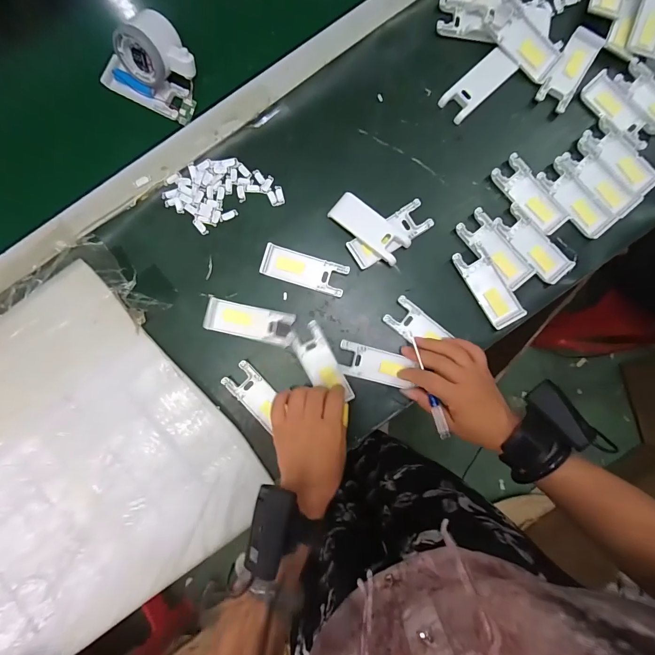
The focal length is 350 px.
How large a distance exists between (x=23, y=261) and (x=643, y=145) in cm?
77.0

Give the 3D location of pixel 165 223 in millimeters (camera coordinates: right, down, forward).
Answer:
(-204, -131, 446)

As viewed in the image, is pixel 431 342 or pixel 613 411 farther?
pixel 613 411

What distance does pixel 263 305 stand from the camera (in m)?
0.45

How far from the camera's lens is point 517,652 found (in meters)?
0.22

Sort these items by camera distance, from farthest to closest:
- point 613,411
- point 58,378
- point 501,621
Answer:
point 613,411
point 58,378
point 501,621

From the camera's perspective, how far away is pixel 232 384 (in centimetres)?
43.7

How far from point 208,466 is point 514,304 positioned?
1.375 ft

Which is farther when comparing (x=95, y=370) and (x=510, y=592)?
(x=95, y=370)

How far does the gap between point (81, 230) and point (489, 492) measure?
1.28 metres

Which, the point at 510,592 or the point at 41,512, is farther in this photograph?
the point at 41,512

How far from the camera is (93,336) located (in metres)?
0.42

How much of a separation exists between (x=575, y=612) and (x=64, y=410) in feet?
1.68

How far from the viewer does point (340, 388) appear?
1.337 feet

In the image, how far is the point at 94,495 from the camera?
0.43 metres

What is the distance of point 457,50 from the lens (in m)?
0.45

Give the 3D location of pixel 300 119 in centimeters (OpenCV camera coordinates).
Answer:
(-3.5, -26.1, 44.5)

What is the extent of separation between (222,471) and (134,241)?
0.30 metres

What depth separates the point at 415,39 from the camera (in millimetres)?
444

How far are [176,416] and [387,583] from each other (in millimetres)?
290

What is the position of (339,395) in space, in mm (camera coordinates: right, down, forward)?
(13, 76, 395)

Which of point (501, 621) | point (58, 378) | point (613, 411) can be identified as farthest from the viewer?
point (613, 411)

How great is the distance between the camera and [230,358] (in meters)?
0.44
